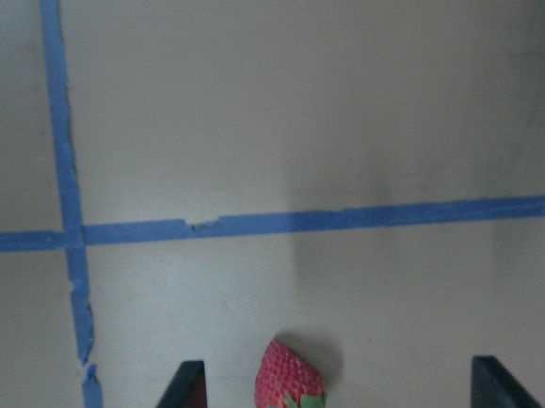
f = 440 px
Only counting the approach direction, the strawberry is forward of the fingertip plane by 2.5 cm.
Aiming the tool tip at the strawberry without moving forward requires 1.8 cm left and 2.0 cm down.
